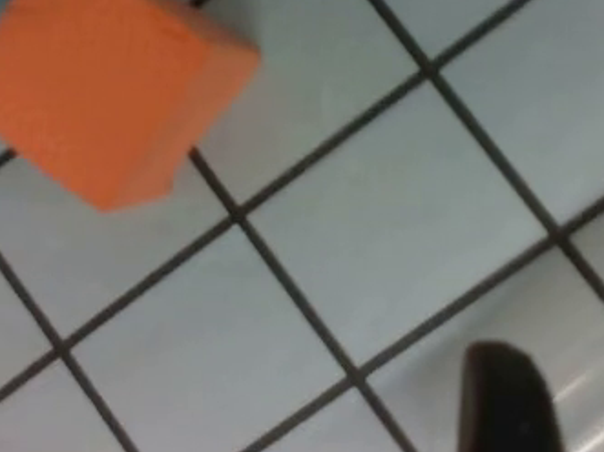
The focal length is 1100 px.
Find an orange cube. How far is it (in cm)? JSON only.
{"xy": [101, 77], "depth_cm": 18.6}
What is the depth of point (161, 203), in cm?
22.0
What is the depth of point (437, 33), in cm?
20.8
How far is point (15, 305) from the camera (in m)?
0.227
